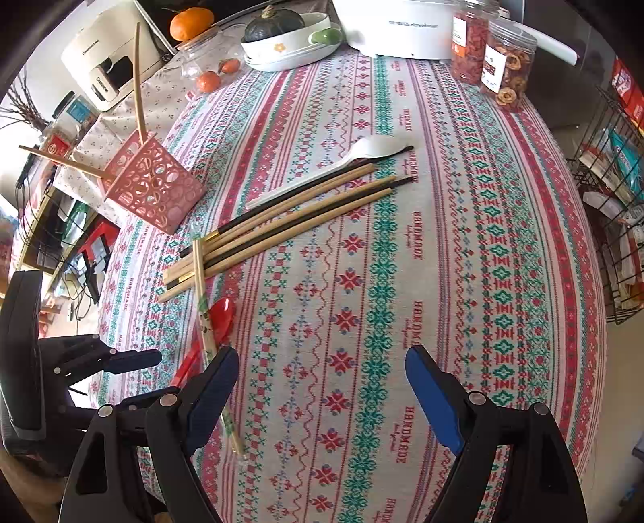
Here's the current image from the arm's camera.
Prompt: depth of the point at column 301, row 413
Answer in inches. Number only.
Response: 6.1

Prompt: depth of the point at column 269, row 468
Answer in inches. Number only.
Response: 5.6

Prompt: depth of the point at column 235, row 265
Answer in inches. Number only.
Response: 7.9

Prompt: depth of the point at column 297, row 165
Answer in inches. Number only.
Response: 8.6

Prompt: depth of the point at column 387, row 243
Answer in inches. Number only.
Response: 7.0

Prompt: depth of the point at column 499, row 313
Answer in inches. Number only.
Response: 5.5

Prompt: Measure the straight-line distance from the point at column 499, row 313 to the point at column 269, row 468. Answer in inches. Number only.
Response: 7.9

